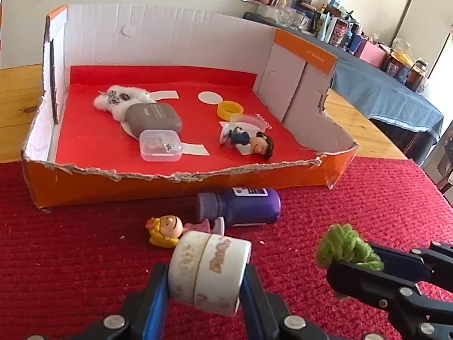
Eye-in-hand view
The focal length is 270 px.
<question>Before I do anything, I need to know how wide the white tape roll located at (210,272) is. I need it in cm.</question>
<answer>3.0 centimetres</answer>
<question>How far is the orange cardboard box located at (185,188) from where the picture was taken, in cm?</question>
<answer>18.3 centimetres</answer>
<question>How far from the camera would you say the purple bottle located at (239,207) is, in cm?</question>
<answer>18.1 centimetres</answer>
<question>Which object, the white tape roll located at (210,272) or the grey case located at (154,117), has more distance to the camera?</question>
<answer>the grey case</answer>
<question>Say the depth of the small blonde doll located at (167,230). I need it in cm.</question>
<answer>16.4 centimetres</answer>
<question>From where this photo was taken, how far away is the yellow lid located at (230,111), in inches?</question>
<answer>12.3 inches</answer>
